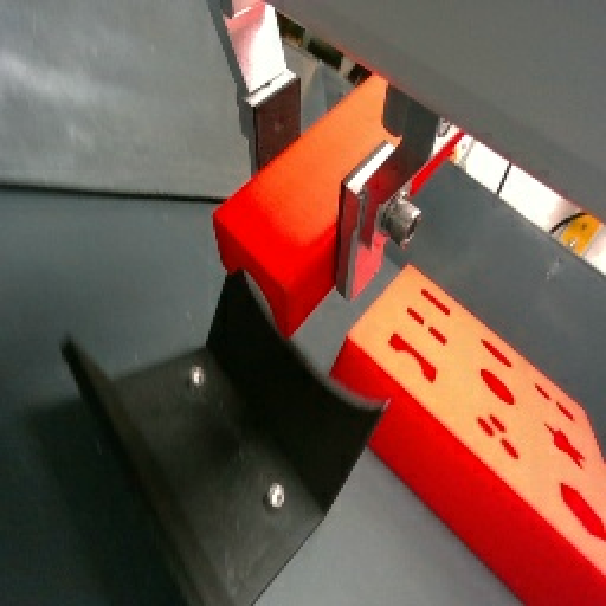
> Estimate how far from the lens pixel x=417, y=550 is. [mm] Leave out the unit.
240
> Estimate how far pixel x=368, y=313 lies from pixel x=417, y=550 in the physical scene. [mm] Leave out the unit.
137
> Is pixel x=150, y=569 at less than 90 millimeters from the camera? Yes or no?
No
